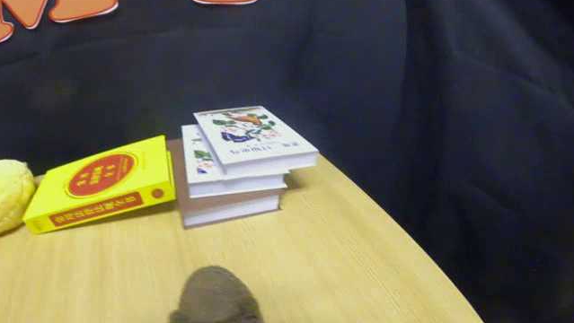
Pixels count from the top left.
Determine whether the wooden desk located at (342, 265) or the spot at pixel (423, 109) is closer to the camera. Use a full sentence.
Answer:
Of the two, the wooden desk located at (342, 265) and the spot at pixel (423, 109), the one nearest the camera is the wooden desk located at (342, 265).
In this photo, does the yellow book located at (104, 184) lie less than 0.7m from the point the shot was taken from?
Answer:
yes
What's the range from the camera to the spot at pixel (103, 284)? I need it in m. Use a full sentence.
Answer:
The spot at pixel (103, 284) appears at a camera distance of 0.288m.
